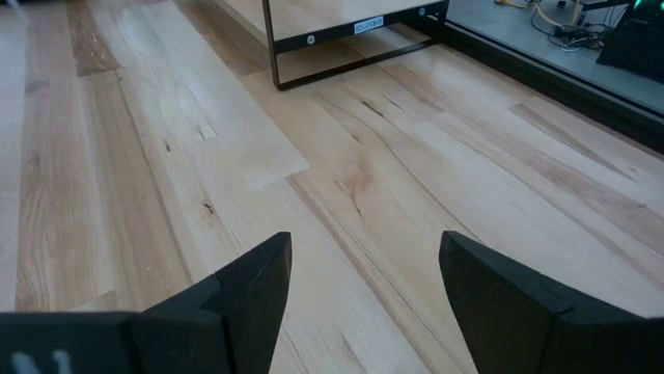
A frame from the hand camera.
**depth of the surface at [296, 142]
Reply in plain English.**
From where the picture was taken, the surface at [296, 142] is about 25.8 centimeters away.

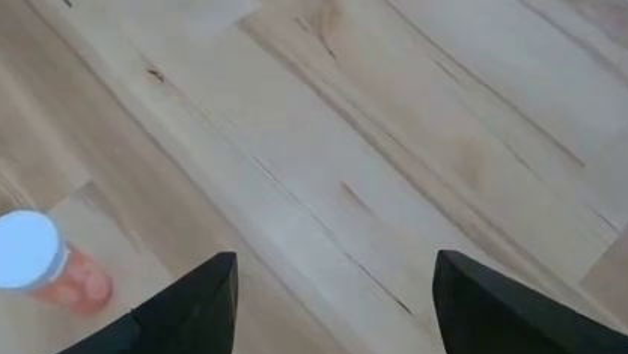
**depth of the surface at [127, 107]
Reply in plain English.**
From where the picture was taken, the surface at [127, 107] is about 24.7 centimeters away.

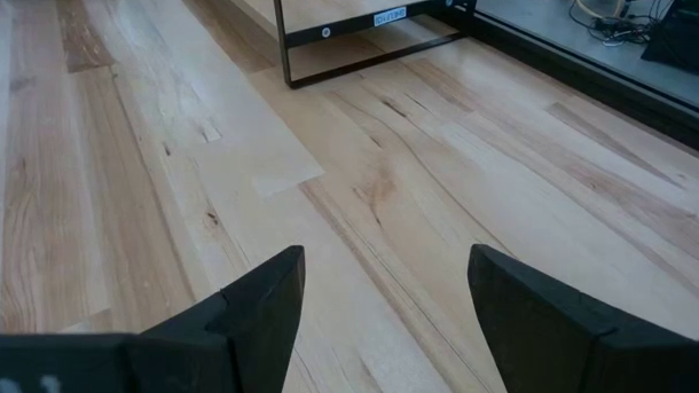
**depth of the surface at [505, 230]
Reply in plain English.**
From where the picture was taken, the surface at [505, 230] is about 20.5 centimeters away.

